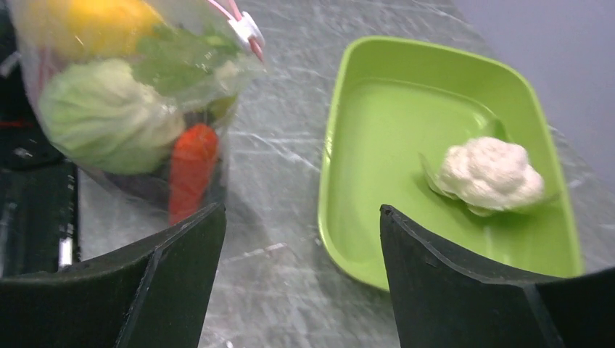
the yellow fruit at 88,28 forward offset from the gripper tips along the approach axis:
14.7 centimetres
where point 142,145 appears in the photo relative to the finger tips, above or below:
Above
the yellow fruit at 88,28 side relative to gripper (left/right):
Left
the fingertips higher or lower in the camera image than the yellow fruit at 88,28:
Lower
